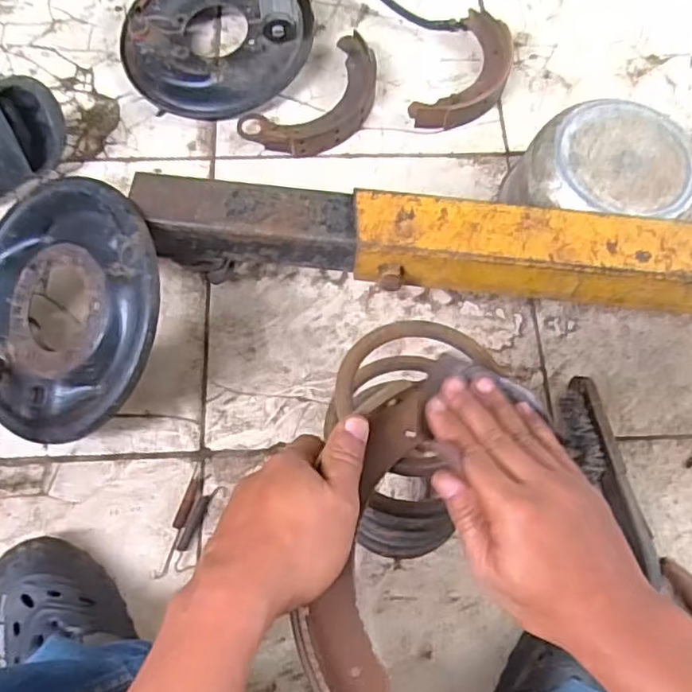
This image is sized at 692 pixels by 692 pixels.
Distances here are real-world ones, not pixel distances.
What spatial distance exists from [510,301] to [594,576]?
1.655 ft

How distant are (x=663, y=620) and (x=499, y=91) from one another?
0.757 metres

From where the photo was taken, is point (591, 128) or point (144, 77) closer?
point (591, 128)

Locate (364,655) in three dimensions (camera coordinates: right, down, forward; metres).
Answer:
(0.010, 0.166, 0.339)

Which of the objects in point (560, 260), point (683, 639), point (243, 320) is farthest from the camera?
point (243, 320)

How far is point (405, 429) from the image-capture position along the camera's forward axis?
39.6cm

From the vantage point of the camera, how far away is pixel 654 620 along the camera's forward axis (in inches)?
12.11

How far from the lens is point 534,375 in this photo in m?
0.755

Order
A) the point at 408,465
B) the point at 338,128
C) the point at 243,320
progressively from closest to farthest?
the point at 408,465 < the point at 243,320 < the point at 338,128

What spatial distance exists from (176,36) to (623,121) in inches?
23.89

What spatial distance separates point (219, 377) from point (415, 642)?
0.359 m

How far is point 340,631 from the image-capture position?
0.341 meters

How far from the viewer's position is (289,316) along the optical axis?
30.15 inches

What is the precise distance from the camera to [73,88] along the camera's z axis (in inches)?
34.33

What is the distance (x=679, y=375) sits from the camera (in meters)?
0.764

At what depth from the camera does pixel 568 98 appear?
896 millimetres

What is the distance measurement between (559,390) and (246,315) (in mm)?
383

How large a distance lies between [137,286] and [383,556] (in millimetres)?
375

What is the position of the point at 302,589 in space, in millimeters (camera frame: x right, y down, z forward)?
(-21, 118, 306)

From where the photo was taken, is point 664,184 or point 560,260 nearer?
point 560,260

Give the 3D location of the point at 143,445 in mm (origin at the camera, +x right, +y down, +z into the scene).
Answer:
(-226, 112, 704)

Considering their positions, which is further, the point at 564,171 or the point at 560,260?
the point at 564,171

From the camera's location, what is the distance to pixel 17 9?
0.914 meters
